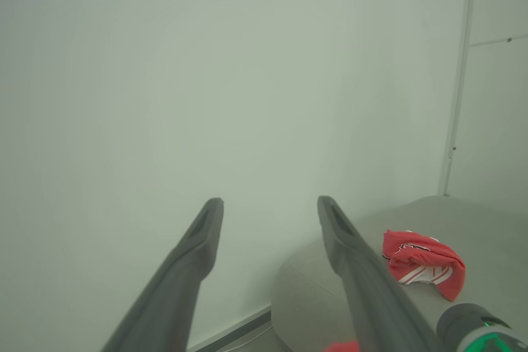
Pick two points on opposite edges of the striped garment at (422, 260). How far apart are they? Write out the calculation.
Physical size ≈ 10.3 cm
Opposite edges: (415, 281), (431, 237)
Apparent size = √((431 − 415)² + (281 − 237)²) = 47 px
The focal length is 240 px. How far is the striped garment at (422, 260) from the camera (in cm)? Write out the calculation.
Depth = focal length × physical size ÷ apparent size = 240 × 10.3 ÷ 47 = 52.6 cm
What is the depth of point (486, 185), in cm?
114.2
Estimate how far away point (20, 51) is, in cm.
37.1
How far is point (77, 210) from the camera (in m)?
0.47
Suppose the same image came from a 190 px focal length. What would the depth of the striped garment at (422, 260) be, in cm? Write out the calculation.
Depth = focal length × physical size ÷ apparent size = 190 × 10.3 ÷ 47 = 41.6 cm
